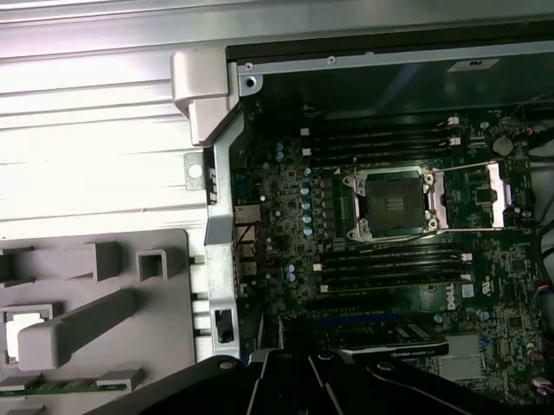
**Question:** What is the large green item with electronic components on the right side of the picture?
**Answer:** A computer motherboard

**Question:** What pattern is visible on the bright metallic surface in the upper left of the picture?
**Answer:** Parallel, roughly horizontal ridges

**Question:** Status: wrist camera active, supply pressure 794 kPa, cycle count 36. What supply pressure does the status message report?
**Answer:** The reported supply pressure is 794 kPa.

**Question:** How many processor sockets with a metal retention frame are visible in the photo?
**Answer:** One

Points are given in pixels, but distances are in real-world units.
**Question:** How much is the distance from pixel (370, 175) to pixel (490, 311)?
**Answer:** About 0.186 m.

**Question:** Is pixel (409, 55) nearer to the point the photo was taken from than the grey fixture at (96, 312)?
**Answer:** Yes.

